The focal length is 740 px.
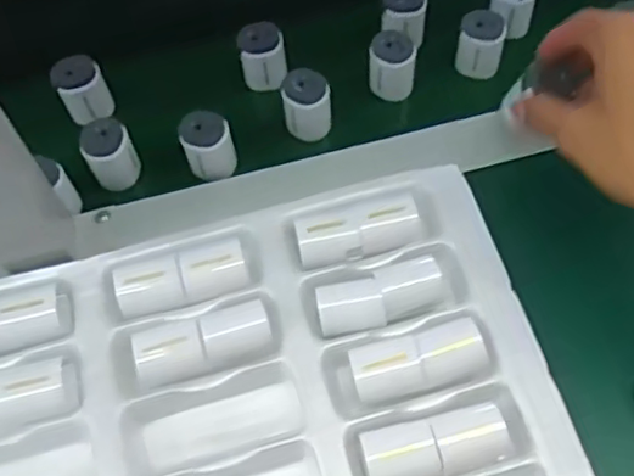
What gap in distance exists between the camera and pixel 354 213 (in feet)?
1.409

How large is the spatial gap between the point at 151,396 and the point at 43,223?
115 mm

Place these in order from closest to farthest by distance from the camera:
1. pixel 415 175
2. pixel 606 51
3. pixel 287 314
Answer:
pixel 606 51, pixel 287 314, pixel 415 175

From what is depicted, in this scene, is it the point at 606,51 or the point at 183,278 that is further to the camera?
the point at 183,278

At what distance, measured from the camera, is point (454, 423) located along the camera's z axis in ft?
1.209

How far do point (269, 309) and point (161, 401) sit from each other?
74mm

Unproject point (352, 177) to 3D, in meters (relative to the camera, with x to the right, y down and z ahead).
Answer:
(0.022, -0.038, 0.459)

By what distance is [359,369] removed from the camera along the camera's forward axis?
15.06 inches

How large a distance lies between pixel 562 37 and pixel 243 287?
0.225m

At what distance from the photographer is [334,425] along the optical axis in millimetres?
381

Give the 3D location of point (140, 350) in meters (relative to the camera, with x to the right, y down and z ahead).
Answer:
(-0.093, 0.059, 0.396)

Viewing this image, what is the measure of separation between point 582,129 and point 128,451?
11.16 inches

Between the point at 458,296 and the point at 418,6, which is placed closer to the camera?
the point at 458,296

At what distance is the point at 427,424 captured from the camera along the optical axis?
37.0 centimetres

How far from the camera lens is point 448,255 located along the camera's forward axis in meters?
0.426

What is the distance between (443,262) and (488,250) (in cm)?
2.6

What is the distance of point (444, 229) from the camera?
434mm

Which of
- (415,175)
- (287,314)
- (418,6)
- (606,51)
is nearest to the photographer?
(606,51)

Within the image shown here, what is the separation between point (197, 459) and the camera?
38.3 centimetres

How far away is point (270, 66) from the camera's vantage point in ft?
1.669

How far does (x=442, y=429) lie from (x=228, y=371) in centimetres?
11.7

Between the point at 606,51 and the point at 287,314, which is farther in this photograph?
the point at 287,314

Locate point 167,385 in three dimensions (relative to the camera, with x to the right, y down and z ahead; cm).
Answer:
(-7.9, 7.8, 39.5)
